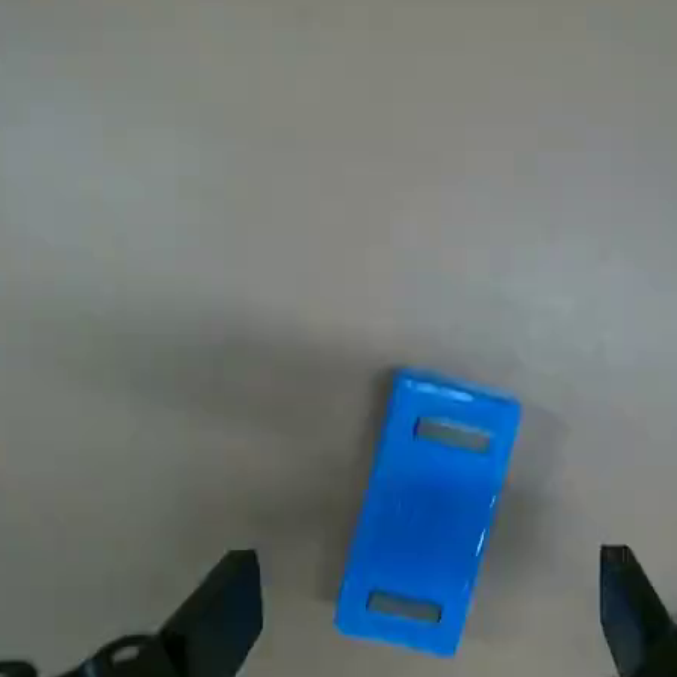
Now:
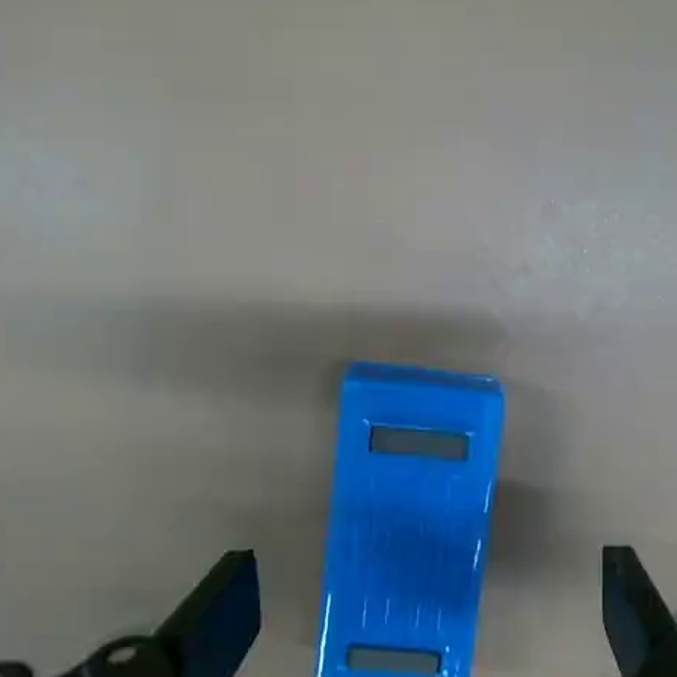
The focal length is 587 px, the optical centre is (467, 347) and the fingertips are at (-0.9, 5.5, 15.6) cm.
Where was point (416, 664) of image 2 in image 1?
[421, 613]
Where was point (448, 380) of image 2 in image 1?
[475, 391]
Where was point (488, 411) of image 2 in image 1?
[508, 419]
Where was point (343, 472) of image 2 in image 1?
[385, 453]
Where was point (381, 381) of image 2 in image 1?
[430, 383]
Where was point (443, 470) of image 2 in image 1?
[467, 461]
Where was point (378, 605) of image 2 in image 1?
[397, 563]
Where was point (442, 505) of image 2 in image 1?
[461, 489]
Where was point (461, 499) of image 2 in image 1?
[478, 486]
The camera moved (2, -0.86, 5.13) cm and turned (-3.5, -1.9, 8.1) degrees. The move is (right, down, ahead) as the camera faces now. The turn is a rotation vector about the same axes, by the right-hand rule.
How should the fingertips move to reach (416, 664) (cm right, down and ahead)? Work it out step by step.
In image 1: (421, 613)
Lens distortion: small
Without the rotation = (421, 613) rotated by (3.5, 1.9, -8.1) degrees = (476, 573)
Disparity in y = 573 - 664 = -91 px
Pixels from centre = 573 - 347 = 226 px
Depth = (focal length * move down - pixels from centre * move ahead) / disparity = (587 * (-0.86) - 226 * 5.13) / (-91) = (-504.82 - 1159.38) / (-91) = -1664.2 / (-91) = 18.3 cm
Right of the camera = (x - centre x) * depth / focal length = (416 - 467) * 18.3 / 587 = -1.6 cm
Down from the camera = (y - centre y) * depth / focal length = (664 - 347) * 18.3 / 587 = 9.9 cm
From the fingertips = (right, down, depth) - fingertips = (-1.6, 9.9, 18.3) - (-0.9, 5.5, 15.6) = (-0.7, 4.4, 2.7) cm
Would closing now pinch that exact spot? no
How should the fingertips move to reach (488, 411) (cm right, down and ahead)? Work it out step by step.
In image 1: (508, 419)
Lens distortion: small
Without the rotation = (508, 419) rotated by (3.5, 1.9, -8.1) degrees = (534, 375)
Disparity in x = 534 - 488 = 46 px
Pixels from centre = 534 - 467 = 67 px
Depth = (focal length * move right - pixels from centre * move ahead) / disparity = (587 * 2 - 67 * 5.13) / 46 = (1174 - 343.71) / 46 = 830.29 / 46 = 18.0 cm
Right of the camera = (x - centre x) * depth / focal length = (488 - 467) * 18.0 / 587 = 0.6 cm
Down from the camera = (y - centre y) * depth / focal length = (411 - 347) * 18.0 / 587 = 2.0 cm
From the fingertips = (right, down, depth) - fingertips = (0.6, 2.0, 18.0) - (-0.9, 5.5, 15.6) = (1.5, -3.5, 2.4) cm
Would closing now pinch that exact spot? no
